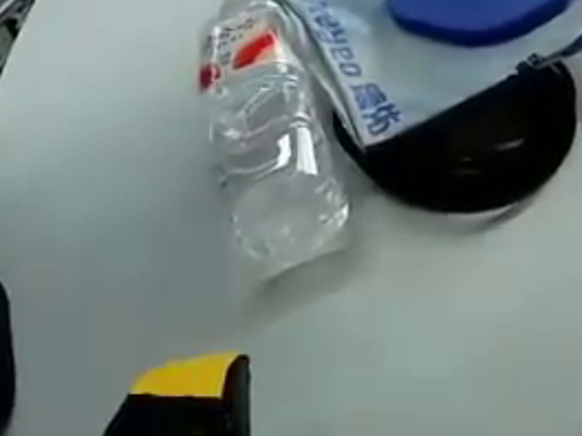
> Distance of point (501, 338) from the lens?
Roughly 14.9 centimeters.
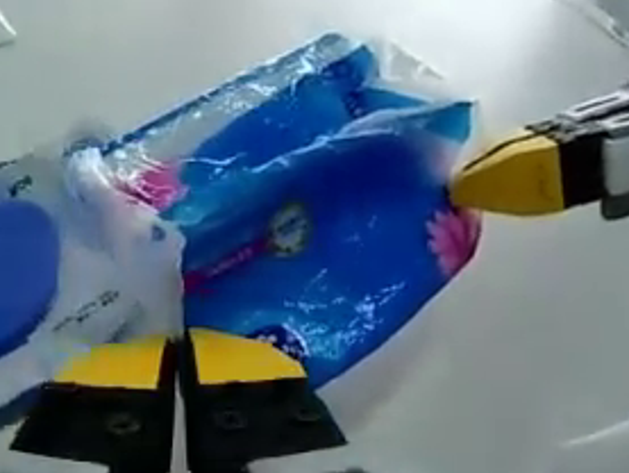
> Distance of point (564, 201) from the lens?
Roughly 16.8 centimeters.
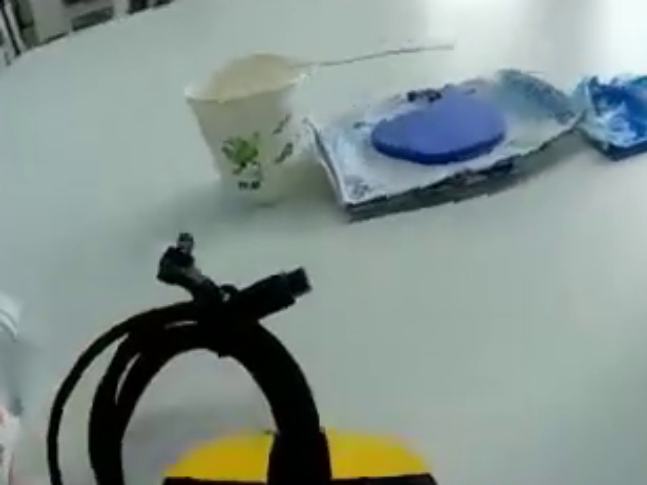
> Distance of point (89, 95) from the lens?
Roughly 49.7 centimeters.
